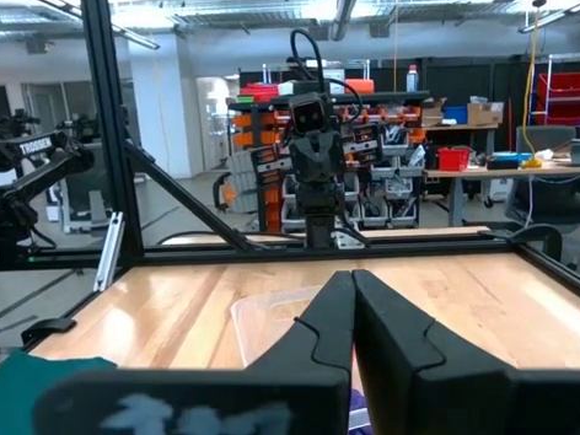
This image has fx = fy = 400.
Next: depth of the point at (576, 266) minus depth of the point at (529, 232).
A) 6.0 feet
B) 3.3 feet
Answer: A
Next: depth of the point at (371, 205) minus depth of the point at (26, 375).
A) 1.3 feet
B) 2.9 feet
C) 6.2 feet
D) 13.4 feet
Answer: C
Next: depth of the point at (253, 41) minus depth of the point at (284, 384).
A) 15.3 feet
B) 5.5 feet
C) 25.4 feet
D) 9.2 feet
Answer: A
